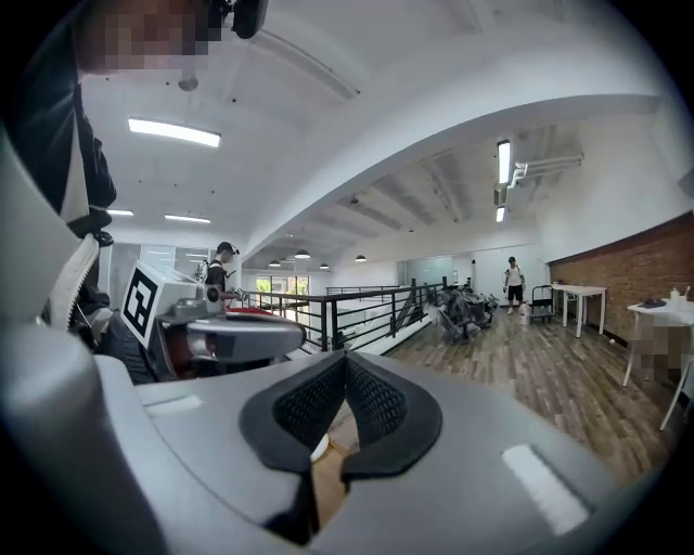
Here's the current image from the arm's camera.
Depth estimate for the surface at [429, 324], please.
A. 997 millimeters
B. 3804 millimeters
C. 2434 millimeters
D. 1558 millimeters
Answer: B
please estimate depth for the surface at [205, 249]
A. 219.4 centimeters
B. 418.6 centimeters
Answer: B
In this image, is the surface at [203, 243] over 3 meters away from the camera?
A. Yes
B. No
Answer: A
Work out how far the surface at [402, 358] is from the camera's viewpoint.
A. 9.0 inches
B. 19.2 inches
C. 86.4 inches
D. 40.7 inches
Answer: C
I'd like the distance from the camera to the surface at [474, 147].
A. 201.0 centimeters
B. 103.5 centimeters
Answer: A
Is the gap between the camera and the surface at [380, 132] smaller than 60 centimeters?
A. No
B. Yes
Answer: A
